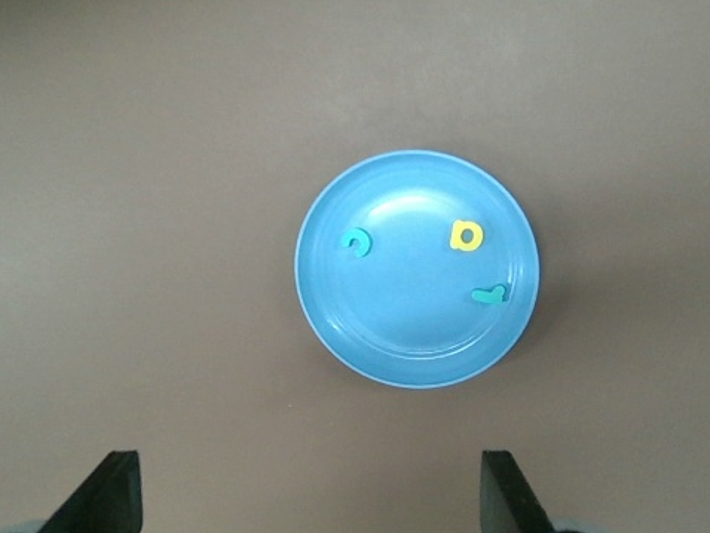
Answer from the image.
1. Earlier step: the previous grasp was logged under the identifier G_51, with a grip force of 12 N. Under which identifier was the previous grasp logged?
The previous grasp was logged under the identifier G_51.
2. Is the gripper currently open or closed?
It is open.
3. Tell me which of the surface at (124,526) and the surface at (658,431) sits nearer to the lens.
surface at (124,526)
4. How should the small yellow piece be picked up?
It should be grasped gently by its outer edges, taking care not to disturb the neighbouring pieces.
5. Find the real distance, not the image one, between the blue plate located at (404,319) and the surface at (300,180). (in centimeters) Number only.
14.9
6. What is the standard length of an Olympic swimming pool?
50 metres
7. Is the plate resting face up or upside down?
The plate is resting face up.
